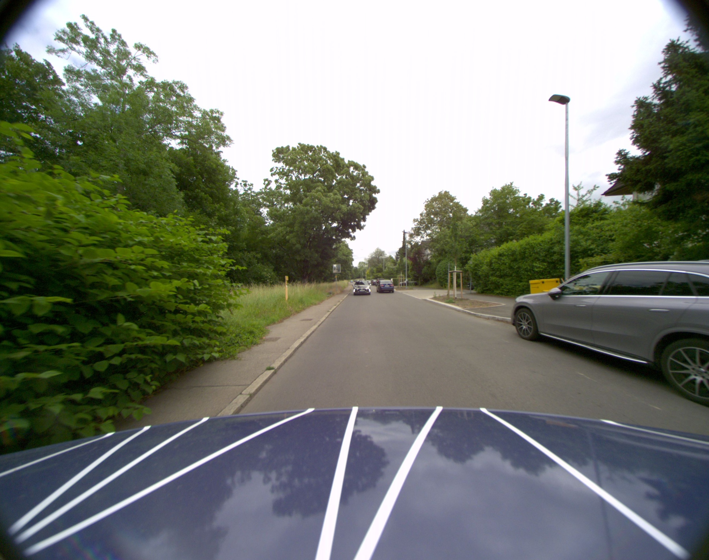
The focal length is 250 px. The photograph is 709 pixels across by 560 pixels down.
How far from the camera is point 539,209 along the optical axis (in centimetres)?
2995

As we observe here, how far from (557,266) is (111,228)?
58.4 feet

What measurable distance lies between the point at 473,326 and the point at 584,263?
17.7 feet

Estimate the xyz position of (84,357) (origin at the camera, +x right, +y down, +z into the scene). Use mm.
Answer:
(-2406, 663, 2205)

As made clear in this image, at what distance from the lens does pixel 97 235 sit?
221 centimetres

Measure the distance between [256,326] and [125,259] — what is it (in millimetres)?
4959

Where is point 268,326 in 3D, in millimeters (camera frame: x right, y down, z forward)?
(-2935, 1480, 8356)

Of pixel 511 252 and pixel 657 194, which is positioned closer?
pixel 657 194

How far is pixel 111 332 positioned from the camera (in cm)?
260

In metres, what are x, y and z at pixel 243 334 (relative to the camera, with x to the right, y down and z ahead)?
(-2.91, 1.33, 6.43)

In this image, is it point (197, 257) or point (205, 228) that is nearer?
point (197, 257)

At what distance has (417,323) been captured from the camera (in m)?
8.99

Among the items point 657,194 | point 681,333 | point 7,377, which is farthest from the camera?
point 657,194

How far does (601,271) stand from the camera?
8626 millimetres

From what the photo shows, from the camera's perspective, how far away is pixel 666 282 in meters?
3.22

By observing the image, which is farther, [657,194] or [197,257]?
[657,194]

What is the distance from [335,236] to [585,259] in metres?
24.7

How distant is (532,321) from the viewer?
5368 millimetres

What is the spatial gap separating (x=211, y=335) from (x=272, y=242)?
27800 mm

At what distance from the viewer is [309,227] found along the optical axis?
25109 millimetres

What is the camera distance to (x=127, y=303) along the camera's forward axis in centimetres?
243

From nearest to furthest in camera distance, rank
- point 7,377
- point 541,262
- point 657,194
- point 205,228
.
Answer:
point 7,377, point 657,194, point 541,262, point 205,228

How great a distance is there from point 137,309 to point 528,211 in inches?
1308
